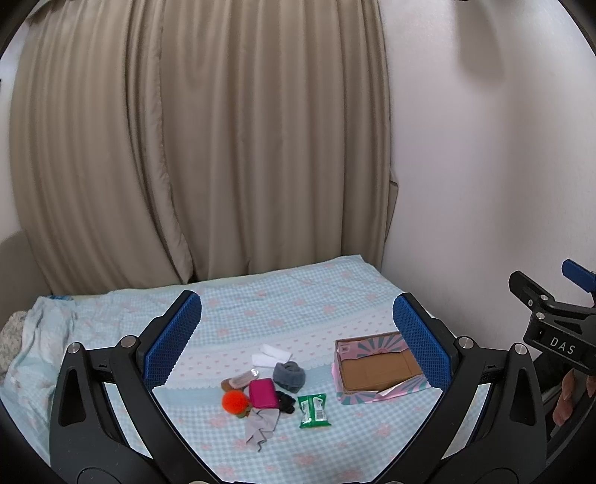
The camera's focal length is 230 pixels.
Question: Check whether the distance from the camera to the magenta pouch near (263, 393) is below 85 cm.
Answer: Yes.

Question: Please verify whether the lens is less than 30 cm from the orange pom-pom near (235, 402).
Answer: No.

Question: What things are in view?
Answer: Bed, curtains, open box, green packet, magenta item, fuzzy orange ball, cloth items, gripper.

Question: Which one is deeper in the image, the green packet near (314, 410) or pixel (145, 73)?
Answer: pixel (145, 73)

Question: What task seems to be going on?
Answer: Tidying small items on a bed, perhaps boxing them.

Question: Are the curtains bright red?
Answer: No, they're beige-brown.

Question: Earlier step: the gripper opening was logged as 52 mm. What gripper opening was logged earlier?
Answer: The logged gripper opening was 52 mm.

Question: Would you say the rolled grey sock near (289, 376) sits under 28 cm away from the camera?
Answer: No.

